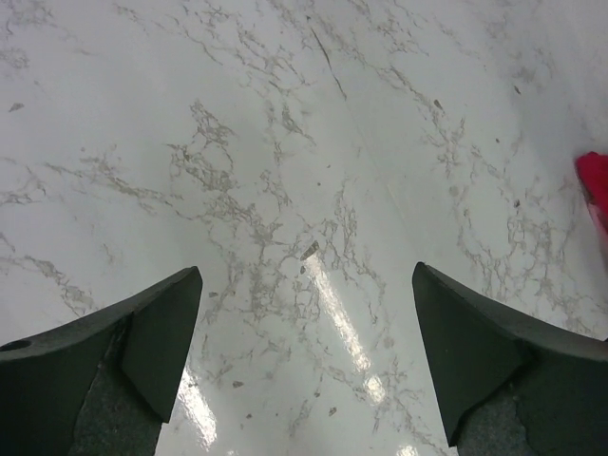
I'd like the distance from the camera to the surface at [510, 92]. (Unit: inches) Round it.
About 19 inches
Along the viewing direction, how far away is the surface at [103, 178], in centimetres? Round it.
About 34 centimetres
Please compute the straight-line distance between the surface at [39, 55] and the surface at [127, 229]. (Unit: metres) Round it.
About 0.17 metres
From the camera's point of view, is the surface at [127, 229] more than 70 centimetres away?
Nope
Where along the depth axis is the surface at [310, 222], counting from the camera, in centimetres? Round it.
About 39 centimetres
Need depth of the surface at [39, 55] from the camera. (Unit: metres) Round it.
About 0.33 metres
